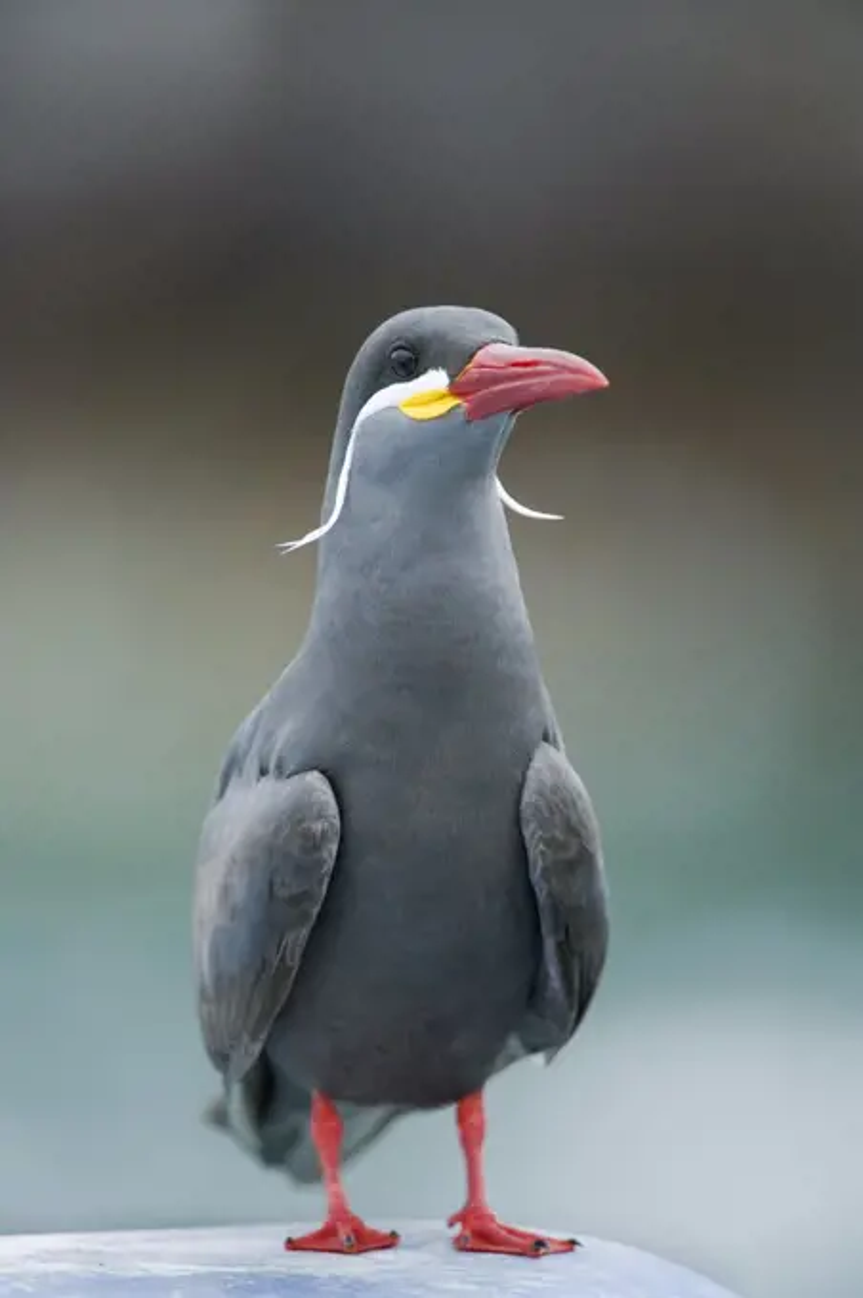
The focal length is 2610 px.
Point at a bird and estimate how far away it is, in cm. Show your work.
Pixel: (399, 802)
Edges: (354, 1253), (453, 306)
Span in the image = √((453 − 354)² + (1253 − 306)²) = 952 px
True span ≈ 25.0 cm
Depth = focal length × true span / span in the image = 2610 × 25.0 / 952 = 68.5 cm
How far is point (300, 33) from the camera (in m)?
0.956
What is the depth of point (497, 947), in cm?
68.9
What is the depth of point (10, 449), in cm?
97.8
